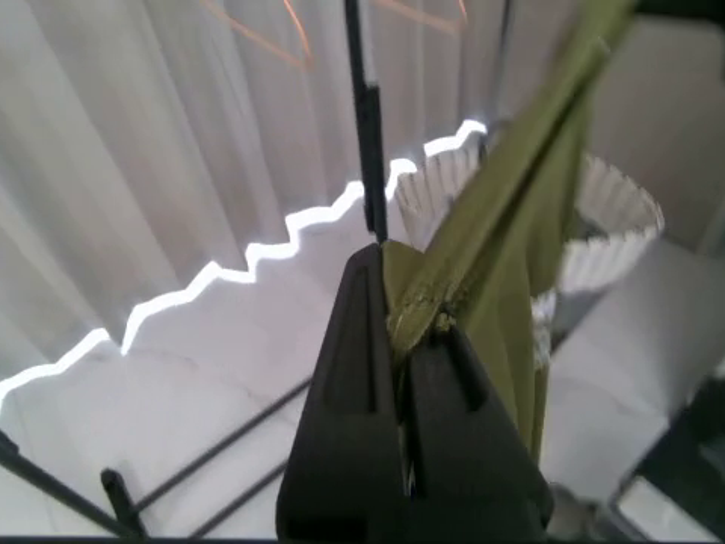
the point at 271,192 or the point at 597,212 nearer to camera the point at 597,212
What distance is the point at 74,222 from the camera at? 1.21 m
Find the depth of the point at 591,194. 1.10 m
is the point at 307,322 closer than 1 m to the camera nope
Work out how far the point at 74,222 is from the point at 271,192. 0.56 m
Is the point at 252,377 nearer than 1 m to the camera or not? nope
